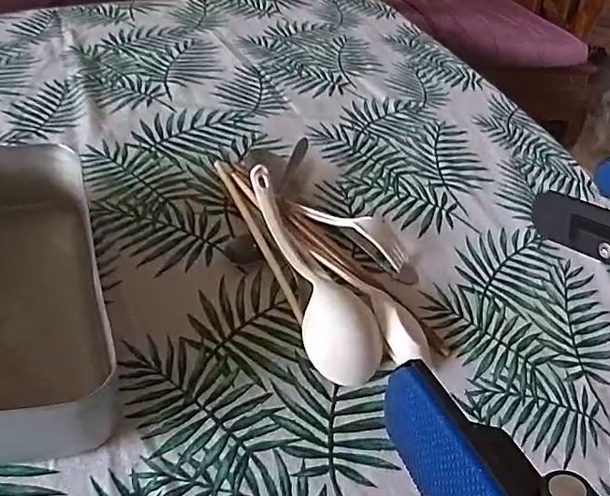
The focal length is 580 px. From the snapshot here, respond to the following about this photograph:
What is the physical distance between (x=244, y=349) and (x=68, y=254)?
0.136 meters

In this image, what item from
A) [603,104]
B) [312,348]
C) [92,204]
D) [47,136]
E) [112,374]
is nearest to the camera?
[112,374]

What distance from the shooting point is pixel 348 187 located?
1.574 feet

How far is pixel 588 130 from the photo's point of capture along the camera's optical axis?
5.444ft

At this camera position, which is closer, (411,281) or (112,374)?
(112,374)

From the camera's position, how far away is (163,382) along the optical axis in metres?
0.314

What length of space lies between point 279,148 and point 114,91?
0.584 ft

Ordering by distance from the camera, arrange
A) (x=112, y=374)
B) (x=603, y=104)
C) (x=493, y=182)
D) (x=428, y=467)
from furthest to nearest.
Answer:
(x=603, y=104)
(x=493, y=182)
(x=112, y=374)
(x=428, y=467)

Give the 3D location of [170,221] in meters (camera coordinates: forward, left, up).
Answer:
(0.410, 0.097, 0.019)

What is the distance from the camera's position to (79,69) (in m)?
0.554

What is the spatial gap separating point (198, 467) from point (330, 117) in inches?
14.83

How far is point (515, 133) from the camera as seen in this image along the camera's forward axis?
0.614m

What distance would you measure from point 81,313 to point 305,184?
0.706ft

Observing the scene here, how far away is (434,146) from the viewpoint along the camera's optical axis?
556mm

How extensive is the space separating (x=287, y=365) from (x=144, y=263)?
0.120m

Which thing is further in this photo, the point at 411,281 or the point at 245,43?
the point at 245,43

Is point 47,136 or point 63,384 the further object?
point 47,136

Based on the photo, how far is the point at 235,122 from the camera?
52.3 cm

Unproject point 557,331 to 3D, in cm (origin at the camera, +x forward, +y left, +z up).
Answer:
(40.3, -19.3, -6.3)

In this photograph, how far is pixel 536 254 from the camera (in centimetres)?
46.4

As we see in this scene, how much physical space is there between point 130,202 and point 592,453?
14.85 inches

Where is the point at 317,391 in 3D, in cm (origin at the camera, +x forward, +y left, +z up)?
(33.1, -1.0, -8.3)

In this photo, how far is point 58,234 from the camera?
373 millimetres
